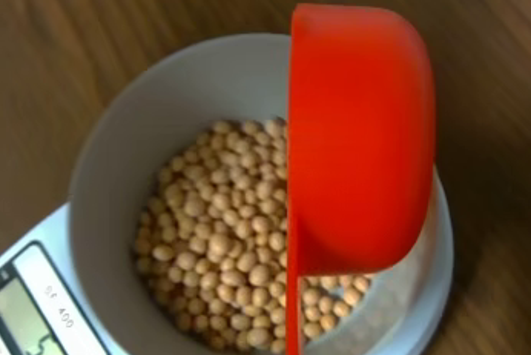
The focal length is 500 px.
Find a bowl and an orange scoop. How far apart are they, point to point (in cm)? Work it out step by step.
Bowl: at (221, 80), depth ~ 18.1 cm
Orange scoop: at (361, 82), depth ~ 9.6 cm
Difference in the image plane ~ 4.8 cm
Depth difference = 18.1 - 9.6 = 8.5 cm
Total distance = sqrt(difference in the image plane**2 + depth difference**2) = sqrt(4.8**2 + 8.5**2) = 9.8 cm
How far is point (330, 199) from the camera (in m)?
0.096
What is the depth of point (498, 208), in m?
0.232
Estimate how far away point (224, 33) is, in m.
0.264
